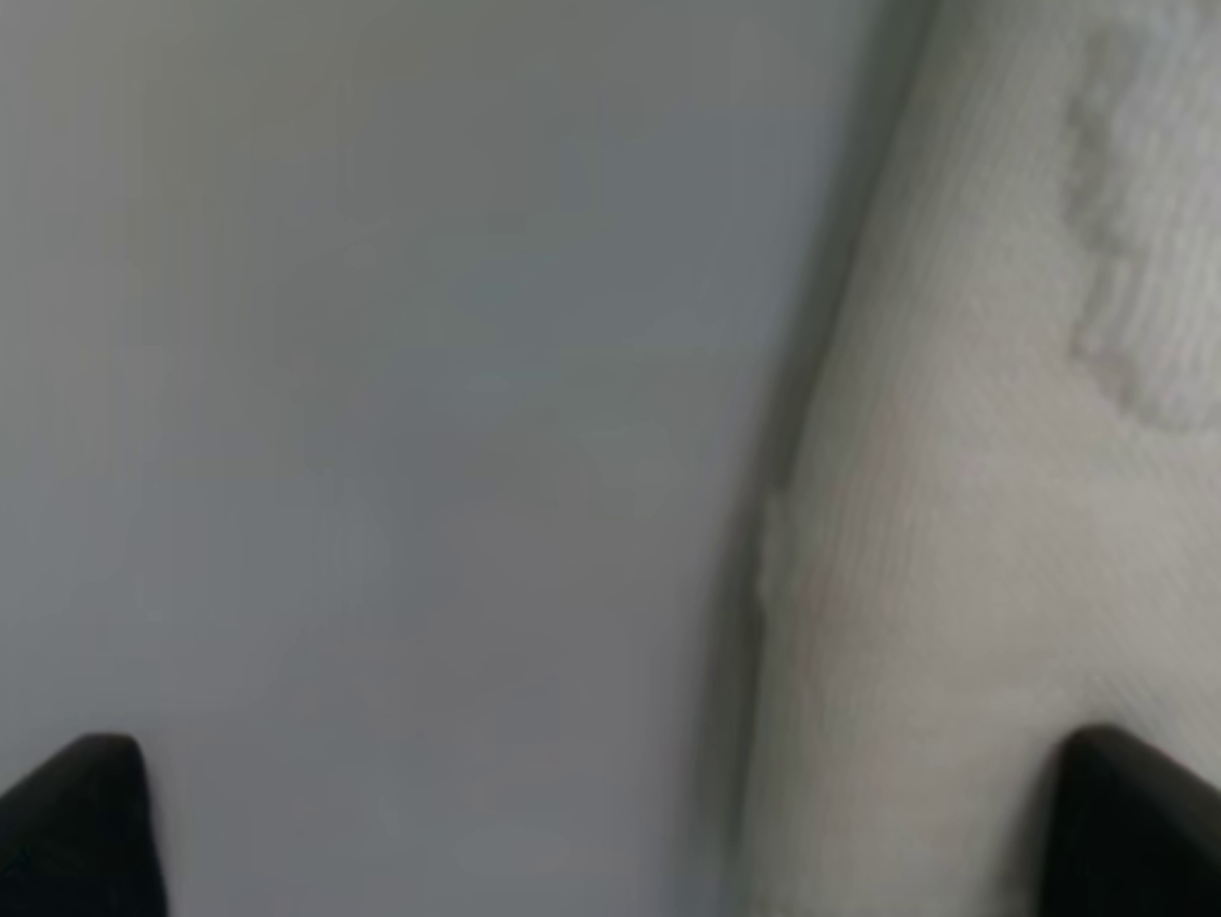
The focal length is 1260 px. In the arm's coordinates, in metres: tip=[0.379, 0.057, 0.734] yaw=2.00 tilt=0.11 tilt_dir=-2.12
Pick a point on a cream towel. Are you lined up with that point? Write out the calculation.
Cream towel: pixel (994, 578)
Going straight down, the gripper lands at: (589, 763)
Gap right in the picture ≈ 0.033 m
Gap up in the picture ≈ 0.022 m
Picture right, in the arm's axes = (cos(yaw), sin(yaw)) = (cos(2.00), sin(2.00)) = (-0.416, 0.909)
Picture up, in the arm's axes = (-sin(yaw), cos(yaw)) = (-0.909, -0.416)
Move = gap right × picture right + gap up × picture up = 0.033 × (-0.416, 0.909) + 0.022 × (-0.909, -0.416) = (-0.034, 0.021) m
New position = tip + move = (0.379, 0.057) + (-0.034, 0.021) = (0.345, 0.078) m
Length of the move = √((-0.034)² + 0.021²) = 0.040 m
Lined up (within 0.02 m)? 0.040 ≥ 0.02, so no
